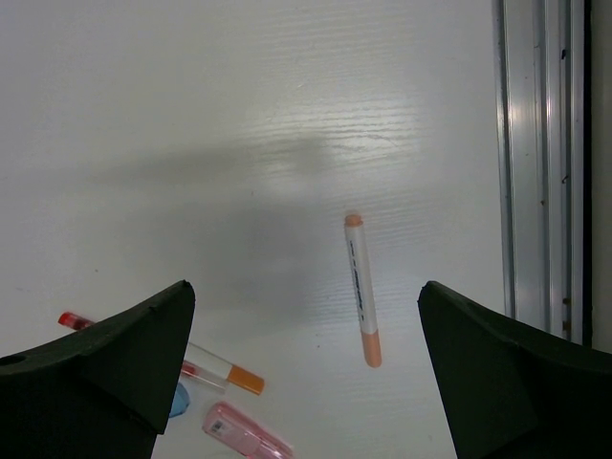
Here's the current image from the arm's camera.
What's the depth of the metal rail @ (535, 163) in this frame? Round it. In this image, the depth of the metal rail @ (535, 163) is roughly 28cm.
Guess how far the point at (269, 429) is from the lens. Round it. The z-distance from the camera to the point at (269, 429) is 32cm.
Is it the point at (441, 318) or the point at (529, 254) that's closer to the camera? Between the point at (441, 318) and the point at (529, 254), the one more in the foreground is the point at (441, 318).
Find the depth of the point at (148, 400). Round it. The image puts the point at (148, 400) at a depth of 11cm.
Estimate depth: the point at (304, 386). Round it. The distance between the lens and the point at (304, 386) is 31cm.
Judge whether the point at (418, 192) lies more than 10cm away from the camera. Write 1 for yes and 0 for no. 1
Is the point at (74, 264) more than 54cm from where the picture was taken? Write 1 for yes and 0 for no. 0
